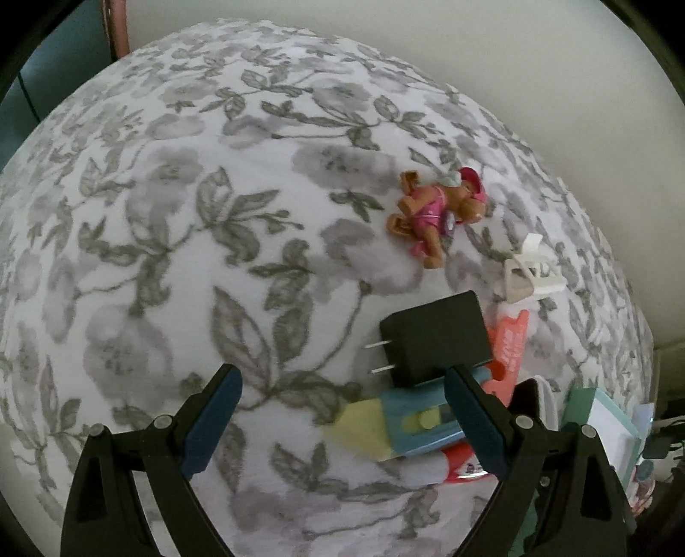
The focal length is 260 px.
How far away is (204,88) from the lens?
185mm

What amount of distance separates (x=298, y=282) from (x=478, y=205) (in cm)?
12.5

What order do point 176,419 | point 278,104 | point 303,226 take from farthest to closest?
point 278,104 → point 303,226 → point 176,419

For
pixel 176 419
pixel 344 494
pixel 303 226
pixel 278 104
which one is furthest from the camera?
pixel 278 104

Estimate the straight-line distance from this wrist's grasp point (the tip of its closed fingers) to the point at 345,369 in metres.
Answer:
0.007

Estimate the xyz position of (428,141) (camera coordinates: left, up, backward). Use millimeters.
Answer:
(-82, 143, -206)

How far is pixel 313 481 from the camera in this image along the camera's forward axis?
11.3cm

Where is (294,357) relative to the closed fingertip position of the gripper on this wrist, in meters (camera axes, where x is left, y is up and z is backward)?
(0.024, 0.002, -0.001)

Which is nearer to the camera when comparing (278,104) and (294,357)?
(294,357)

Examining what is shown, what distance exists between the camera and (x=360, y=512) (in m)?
0.11

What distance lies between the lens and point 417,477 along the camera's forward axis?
11.1cm

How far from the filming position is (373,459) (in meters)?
0.12

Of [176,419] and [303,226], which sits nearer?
[176,419]

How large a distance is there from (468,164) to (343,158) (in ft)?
0.42

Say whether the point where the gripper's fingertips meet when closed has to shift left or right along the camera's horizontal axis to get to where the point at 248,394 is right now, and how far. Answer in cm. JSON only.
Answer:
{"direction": "left", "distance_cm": 4.7}

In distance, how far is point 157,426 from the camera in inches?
2.40

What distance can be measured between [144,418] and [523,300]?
25.8cm

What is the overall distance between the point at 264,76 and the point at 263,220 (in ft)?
0.67

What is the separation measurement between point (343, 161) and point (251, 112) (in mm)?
103

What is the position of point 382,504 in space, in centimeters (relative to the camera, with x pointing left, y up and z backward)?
(-2.3, -12.0, -11.4)

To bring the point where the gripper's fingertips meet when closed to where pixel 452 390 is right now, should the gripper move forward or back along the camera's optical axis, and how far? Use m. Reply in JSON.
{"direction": "back", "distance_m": 0.029}

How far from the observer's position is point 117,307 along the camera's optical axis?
0.381ft

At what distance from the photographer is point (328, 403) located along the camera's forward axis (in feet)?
0.42

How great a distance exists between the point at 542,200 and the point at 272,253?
0.983 feet

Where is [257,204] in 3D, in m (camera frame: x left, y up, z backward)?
(0.052, 0.056, -0.153)

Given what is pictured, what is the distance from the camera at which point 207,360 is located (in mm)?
121

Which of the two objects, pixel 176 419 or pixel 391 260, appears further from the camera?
pixel 391 260
